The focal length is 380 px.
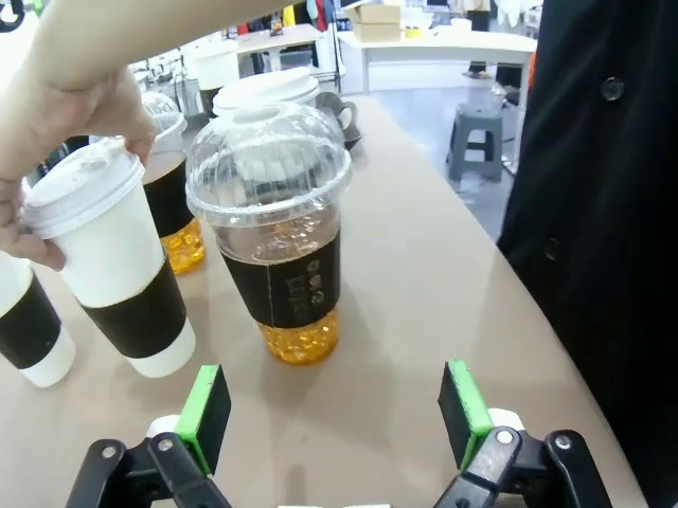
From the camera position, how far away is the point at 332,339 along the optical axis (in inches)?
10.82

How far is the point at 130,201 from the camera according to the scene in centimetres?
19.8

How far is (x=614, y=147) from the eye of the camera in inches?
7.88

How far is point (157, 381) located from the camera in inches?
10.71

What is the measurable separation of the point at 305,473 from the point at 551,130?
1.013 feet

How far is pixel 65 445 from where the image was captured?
22.2cm

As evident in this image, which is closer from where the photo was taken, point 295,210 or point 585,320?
point 295,210

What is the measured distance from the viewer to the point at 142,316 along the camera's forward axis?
0.233 metres

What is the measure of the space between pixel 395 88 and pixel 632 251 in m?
4.253

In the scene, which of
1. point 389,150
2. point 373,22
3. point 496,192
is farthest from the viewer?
point 496,192

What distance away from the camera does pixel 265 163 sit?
16.7 cm

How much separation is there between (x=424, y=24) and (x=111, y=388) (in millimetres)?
2077

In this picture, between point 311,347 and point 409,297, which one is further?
point 409,297

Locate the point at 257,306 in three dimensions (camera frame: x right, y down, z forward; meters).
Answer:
(-0.050, 0.026, 0.229)

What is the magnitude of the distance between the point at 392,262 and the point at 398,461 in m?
0.191

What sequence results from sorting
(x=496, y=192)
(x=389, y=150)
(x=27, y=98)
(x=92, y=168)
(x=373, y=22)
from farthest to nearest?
(x=496, y=192) > (x=373, y=22) > (x=389, y=150) > (x=92, y=168) > (x=27, y=98)

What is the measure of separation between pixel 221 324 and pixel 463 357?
7.82 inches

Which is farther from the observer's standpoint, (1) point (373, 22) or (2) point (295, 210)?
(1) point (373, 22)

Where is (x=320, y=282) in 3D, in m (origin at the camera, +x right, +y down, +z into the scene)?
(-0.011, 0.011, 0.223)

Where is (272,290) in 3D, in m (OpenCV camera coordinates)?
(-0.038, 0.015, 0.213)

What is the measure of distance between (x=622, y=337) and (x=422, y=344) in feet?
0.491

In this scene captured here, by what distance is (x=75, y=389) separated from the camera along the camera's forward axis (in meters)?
0.263

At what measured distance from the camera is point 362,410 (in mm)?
245
